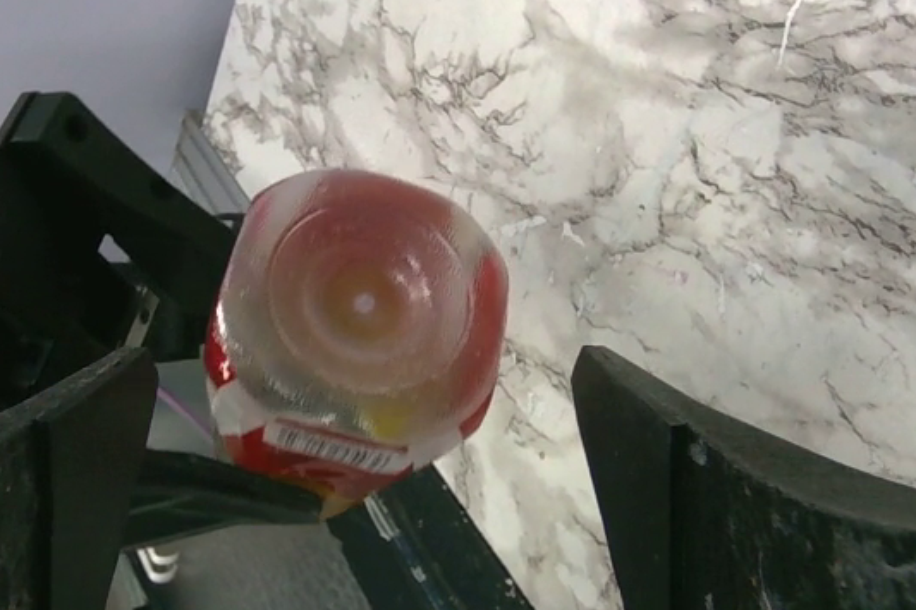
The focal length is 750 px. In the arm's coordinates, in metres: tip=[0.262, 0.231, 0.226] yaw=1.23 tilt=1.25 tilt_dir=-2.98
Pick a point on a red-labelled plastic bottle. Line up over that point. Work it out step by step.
Red-labelled plastic bottle: at (354, 339)
Where the gripper would land: (441, 356)
Gap right in the image ≈ -0.012 m
Gap up in the image ≈ 0.003 m
Image right, in the arm's axes = (cos(yaw), sin(yaw)) = (cos(1.23), sin(1.23)) = (0.334, 0.942)
Image up, in the arm's axes = (-sin(yaw), cos(yaw)) = (-0.942, 0.334)
Move = gap right × image right + gap up × image up = -0.012 × (0.334, 0.942) + 0.003 × (-0.942, 0.334) = (-0.007, -0.010) m
Goal = tip + move = (0.262, 0.231) + (-0.007, -0.010) = (0.255, 0.221) m
Distance to move = √((-0.007)² + (-0.010)²) = 0.012 m
Lined up to begin with (within 0.02 m)? 0.012 < 0.02, so yes
